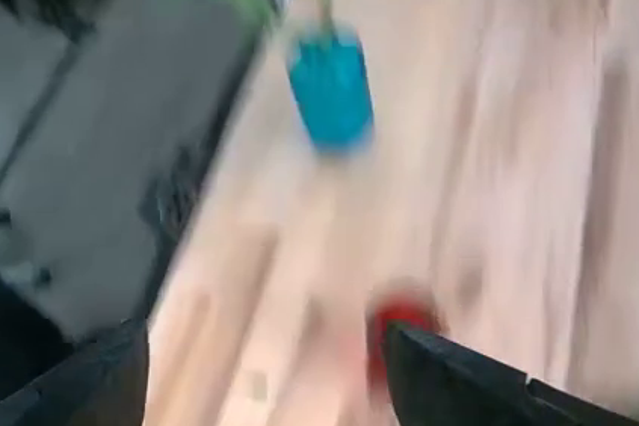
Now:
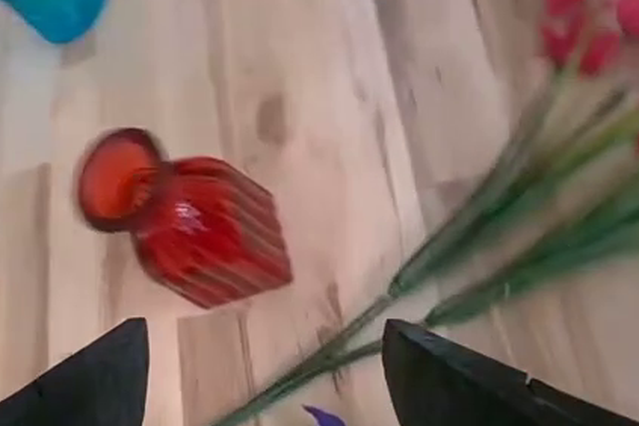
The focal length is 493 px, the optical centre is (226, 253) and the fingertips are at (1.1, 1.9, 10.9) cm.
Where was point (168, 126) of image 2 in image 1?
[386, 251]
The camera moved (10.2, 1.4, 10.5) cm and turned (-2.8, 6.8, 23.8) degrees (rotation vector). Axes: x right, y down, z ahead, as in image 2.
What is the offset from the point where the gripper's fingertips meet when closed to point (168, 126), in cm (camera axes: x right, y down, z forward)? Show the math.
In image 1: (386, 251)
Lens distortion: small
With the camera's turn undone = (386, 251) rotated by (2.8, -6.8, -23.8) degrees = (307, 177)
Parallax in x = 307 - 168 = 139 px
Pixels from centre = 307 - 226 = 81 px
Depth = (focal length * move right - pixels from centre * move ahead) / parallax = (493 * 10.2 - 81 * 10.5) / 139 = (5028.6 - 850.5) / 139 = 4178.1 / 139 = 30.1 cm
Right of the camera = (x - centre x) * depth / focal length = (168 - 226) * 30.1 / 493 = -3.5 cm
Down from the camera = (y - centre y) * depth / focal length = (126 - 253) * 30.1 / 493 = -7.8 cm
Offset = (right, down, depth) - fingertips = (-3.5, -7.8, 30.1) - (1.1, 1.9, 10.9) = (-4.6, -9.7, 19.2) cm
Would the fingertips close on that exact spot? no
